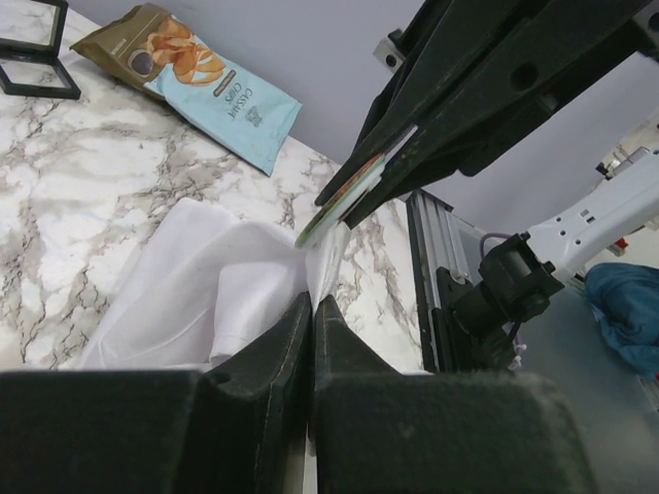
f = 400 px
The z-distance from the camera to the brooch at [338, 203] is 14.1 centimetres.
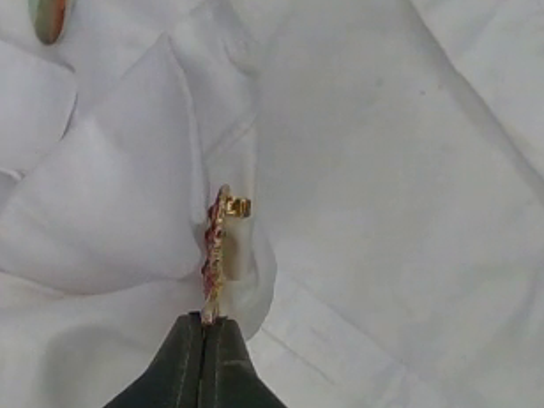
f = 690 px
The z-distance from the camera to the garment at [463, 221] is 34.3 centimetres.
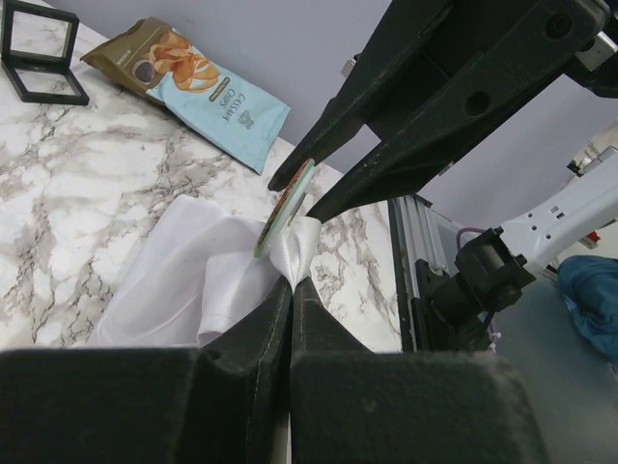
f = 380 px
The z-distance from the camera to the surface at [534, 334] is 67.4 centimetres.
